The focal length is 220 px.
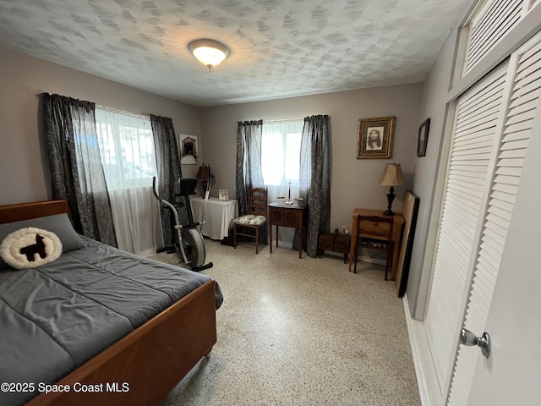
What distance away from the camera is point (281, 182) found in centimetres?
364

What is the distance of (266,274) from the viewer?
9.46 ft

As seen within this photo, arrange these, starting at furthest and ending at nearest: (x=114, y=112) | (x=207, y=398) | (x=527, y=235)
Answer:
(x=114, y=112) → (x=207, y=398) → (x=527, y=235)

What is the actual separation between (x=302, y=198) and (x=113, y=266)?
98.0 inches

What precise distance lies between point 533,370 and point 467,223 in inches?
39.3

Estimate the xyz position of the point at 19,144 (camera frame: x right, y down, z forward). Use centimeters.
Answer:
(-240, -56, 211)

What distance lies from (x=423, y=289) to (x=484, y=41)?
176 cm

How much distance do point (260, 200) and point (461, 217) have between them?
2.76m

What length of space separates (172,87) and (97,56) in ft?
3.16

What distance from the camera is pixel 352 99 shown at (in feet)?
9.87

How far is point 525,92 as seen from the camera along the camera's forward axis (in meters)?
0.78

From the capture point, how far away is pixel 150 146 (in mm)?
3236

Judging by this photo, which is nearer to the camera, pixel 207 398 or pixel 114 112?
pixel 207 398

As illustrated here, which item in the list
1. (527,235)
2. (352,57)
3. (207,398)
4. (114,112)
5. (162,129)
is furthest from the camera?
(162,129)

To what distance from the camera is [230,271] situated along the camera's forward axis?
9.62ft

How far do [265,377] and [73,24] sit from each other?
9.39ft

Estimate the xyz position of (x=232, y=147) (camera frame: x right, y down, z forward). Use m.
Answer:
(-0.68, -0.98, 3.94)

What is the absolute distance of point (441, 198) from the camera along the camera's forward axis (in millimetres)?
1710

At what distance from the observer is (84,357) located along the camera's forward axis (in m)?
0.98

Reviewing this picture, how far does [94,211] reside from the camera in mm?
2656

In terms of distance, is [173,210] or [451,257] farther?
[173,210]

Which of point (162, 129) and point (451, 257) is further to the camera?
point (162, 129)

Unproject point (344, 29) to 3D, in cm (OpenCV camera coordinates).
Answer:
(55, -129, 164)
